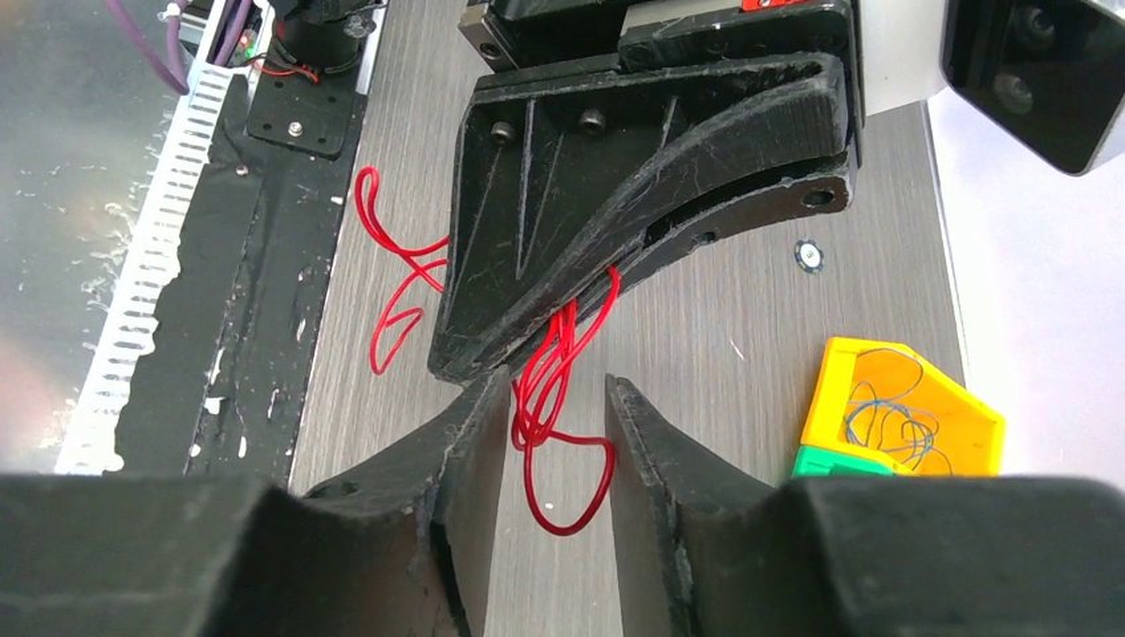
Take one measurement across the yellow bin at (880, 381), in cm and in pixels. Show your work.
Actual span ≈ 19.1 cm
Edges: (818, 386), (1004, 437)
Apparent span = √((1004 − 818)² + (437 − 386)²) = 193 px
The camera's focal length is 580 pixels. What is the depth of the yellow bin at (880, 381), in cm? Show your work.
Depth = focal length × actual span / apparent span = 580 × 19.1 / 193 = 57.4 cm
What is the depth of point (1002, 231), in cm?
69.7
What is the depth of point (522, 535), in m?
0.438
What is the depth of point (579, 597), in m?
0.440
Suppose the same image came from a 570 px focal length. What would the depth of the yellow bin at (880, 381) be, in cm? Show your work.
Depth = focal length × actual span / apparent span = 570 × 19.1 / 193 = 56.4 cm
